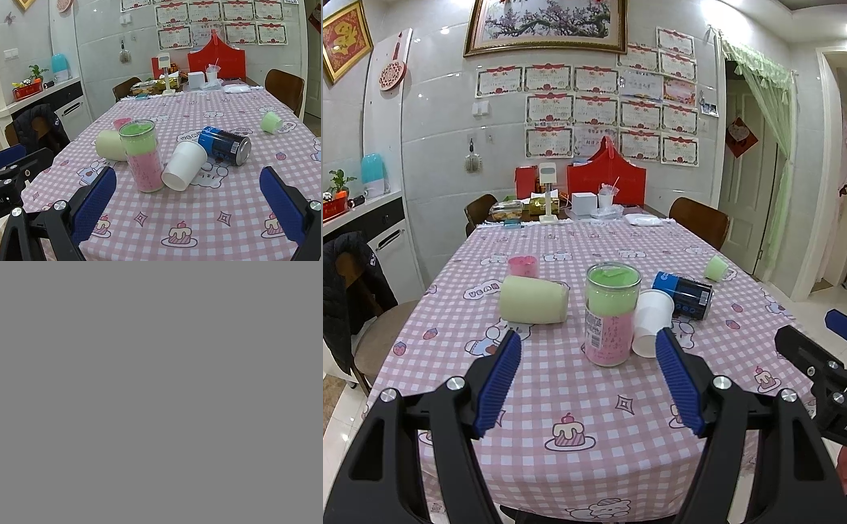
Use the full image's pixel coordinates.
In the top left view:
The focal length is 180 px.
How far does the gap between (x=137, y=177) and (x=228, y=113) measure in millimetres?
453

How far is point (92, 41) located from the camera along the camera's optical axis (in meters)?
1.466

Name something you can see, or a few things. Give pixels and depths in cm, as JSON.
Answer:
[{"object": "jar", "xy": [143, 155], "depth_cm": 31.3}, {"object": "white cup", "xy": [185, 165], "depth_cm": 33.1}]

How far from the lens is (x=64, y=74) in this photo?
5.063 feet

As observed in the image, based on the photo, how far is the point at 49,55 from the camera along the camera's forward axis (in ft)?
4.978

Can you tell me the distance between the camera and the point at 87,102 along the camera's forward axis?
1.742m

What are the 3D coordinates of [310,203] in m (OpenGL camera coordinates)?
(0.069, -0.038, -0.059)

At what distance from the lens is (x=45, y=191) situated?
1.254 feet

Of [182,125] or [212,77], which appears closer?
[182,125]

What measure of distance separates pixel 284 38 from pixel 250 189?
146.4 cm

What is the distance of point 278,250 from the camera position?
17.4cm

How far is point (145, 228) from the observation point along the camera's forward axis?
0.892 feet

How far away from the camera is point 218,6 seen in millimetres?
1124

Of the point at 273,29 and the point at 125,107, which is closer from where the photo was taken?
the point at 125,107

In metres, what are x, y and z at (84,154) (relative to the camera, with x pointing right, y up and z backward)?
(-0.243, -0.078, -0.534)

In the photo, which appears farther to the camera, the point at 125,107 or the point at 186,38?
the point at 186,38

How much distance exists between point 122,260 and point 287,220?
0.250 metres

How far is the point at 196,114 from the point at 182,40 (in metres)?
0.926
